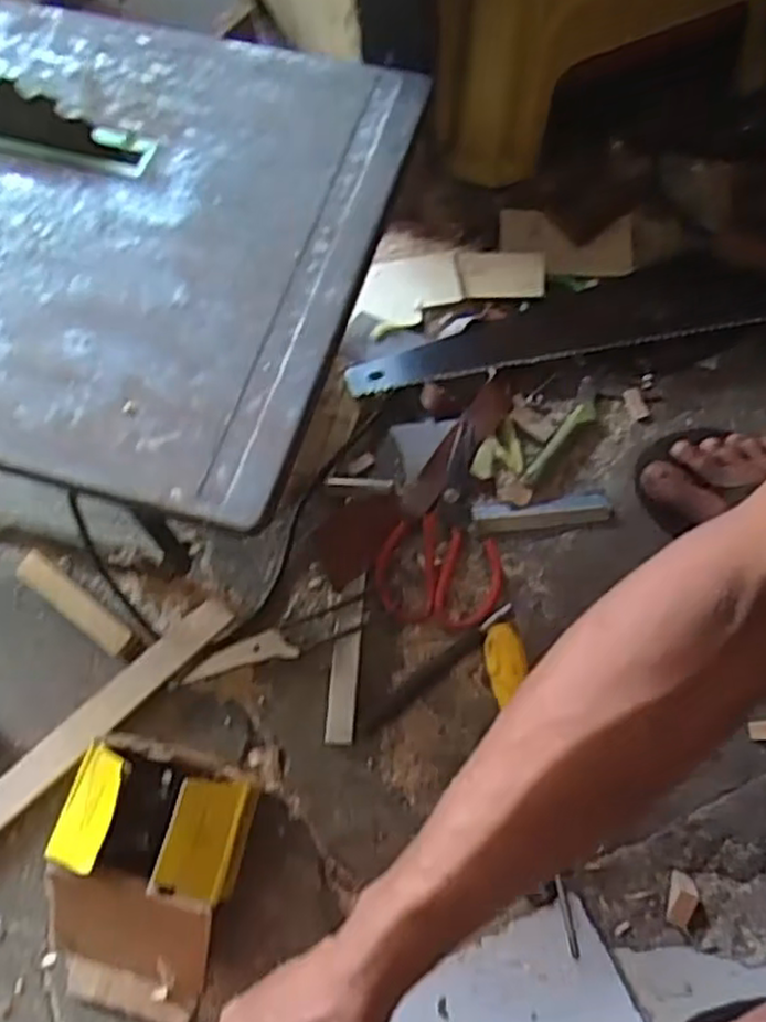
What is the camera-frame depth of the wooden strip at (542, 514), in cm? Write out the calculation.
Edges: (472, 521), (612, 507)
Physical span parallel to the image plane: about 11.7 cm
Span in the image = sqrt((612 - 472)^2 + (521 - 507)^2) = 141 px
Focal length: about 790 px
Depth = focal length * physical span / span in the image = 790 * 11.7 / 141 = 65.6 cm
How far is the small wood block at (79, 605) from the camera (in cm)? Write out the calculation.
Edges: (22, 558), (135, 654)
Physical span parallel to the image plane: about 11.7 cm
Span in the image = sqrt((135 - 22)^2 + (654 - 558)^2) = 148 px
Depth = focal length * physical span / span in the image = 790 * 11.7 / 148 = 62.5 cm
